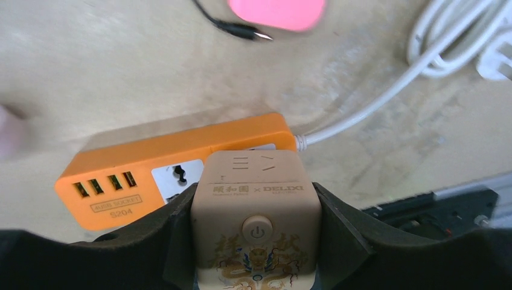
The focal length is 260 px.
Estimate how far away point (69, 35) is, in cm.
15.5
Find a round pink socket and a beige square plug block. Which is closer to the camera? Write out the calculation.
Round pink socket: pixel (294, 15), depth ≈ 15.6 cm
Beige square plug block: pixel (256, 214), depth ≈ 10.4 cm
Comparison: 10.4 < 15.6
Closer to the camera: beige square plug block
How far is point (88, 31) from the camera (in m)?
0.155
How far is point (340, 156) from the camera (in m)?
0.230
